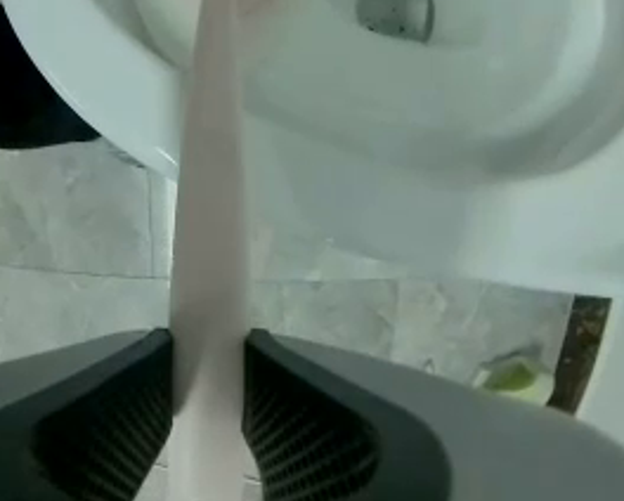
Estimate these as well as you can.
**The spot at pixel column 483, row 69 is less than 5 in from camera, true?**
no

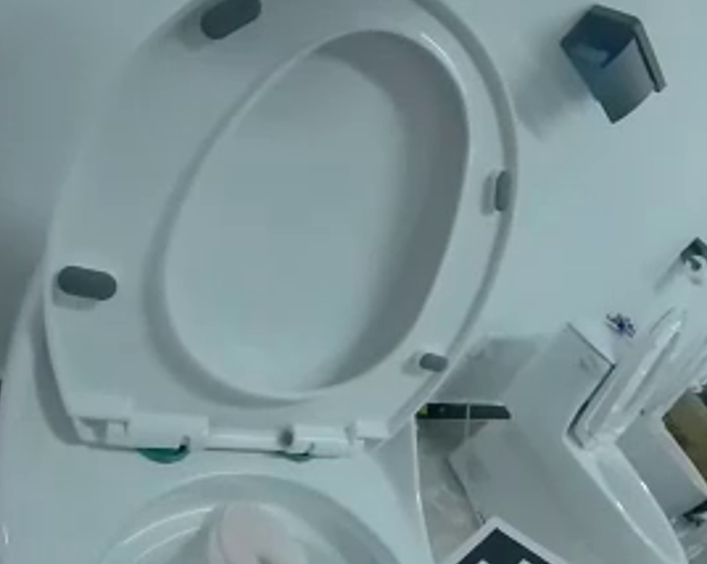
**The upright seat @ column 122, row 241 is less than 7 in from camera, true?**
no

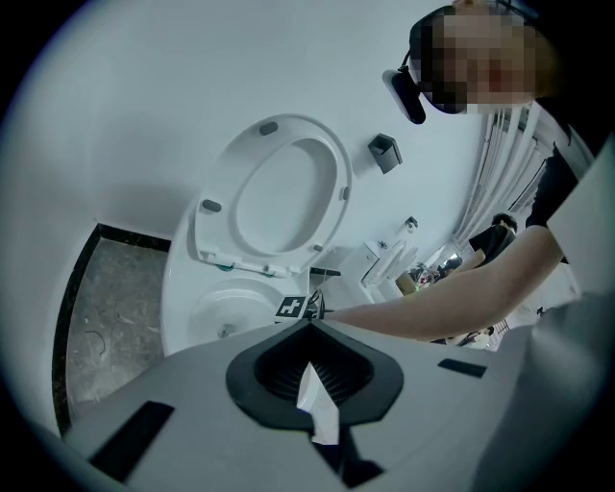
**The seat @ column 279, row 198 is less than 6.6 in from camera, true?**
no

